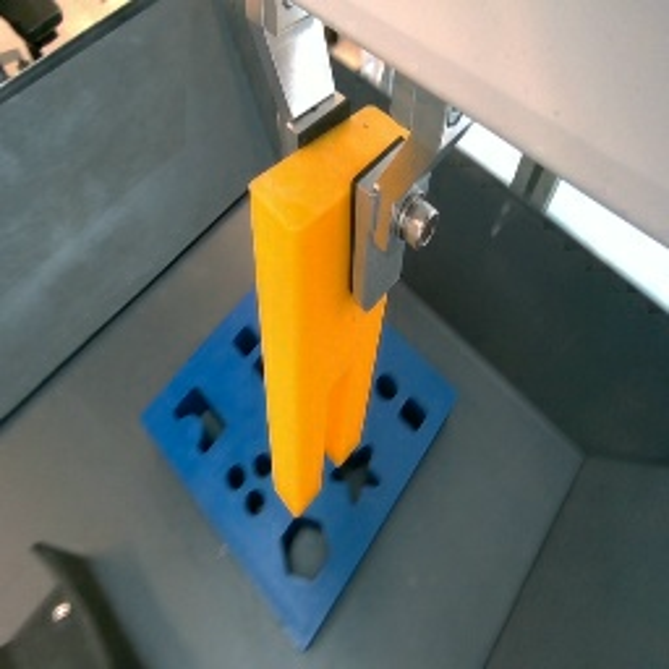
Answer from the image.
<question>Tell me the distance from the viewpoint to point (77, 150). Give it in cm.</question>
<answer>Roughly 47 cm</answer>
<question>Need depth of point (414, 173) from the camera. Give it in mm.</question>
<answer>Roughly 108 mm</answer>
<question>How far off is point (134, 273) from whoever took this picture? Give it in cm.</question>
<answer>Roughly 51 cm</answer>
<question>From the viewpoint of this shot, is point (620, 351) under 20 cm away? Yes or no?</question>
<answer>No</answer>
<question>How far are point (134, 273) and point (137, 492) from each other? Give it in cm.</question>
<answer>Roughly 20 cm</answer>
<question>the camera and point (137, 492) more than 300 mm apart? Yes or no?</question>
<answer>Yes</answer>
